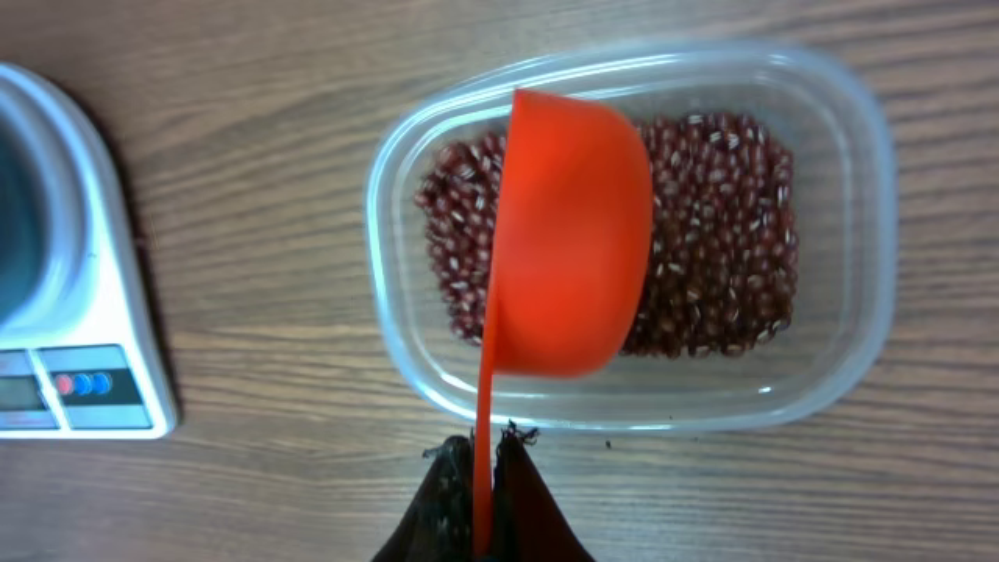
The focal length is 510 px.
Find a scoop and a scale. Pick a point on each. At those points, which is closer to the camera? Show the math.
Scoop: pixel (573, 216), depth ~ 9.7 cm
Scale: pixel (85, 384), depth ~ 29.6 cm
Compare the depths: 9.7 < 29.6
Answer: scoop
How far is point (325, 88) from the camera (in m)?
0.247
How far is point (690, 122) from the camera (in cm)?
18.4
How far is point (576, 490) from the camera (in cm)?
25.3
